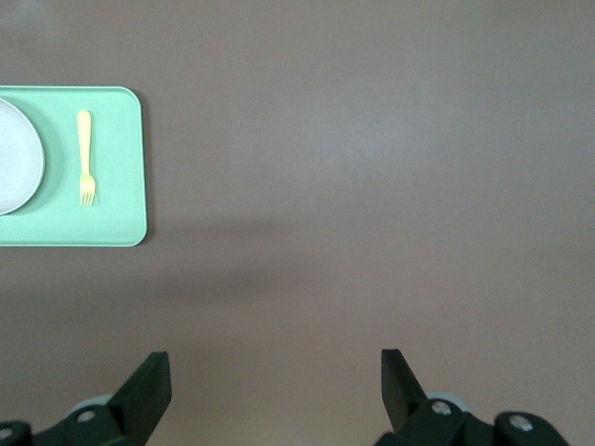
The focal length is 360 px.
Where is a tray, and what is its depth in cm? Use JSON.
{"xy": [116, 195], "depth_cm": 61.3}
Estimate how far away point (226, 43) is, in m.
0.582
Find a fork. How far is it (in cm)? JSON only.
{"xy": [85, 157], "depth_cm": 60.3}
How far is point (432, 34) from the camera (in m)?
0.582
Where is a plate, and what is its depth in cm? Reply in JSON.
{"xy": [14, 158], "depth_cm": 60.0}
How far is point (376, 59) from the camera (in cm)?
58.7
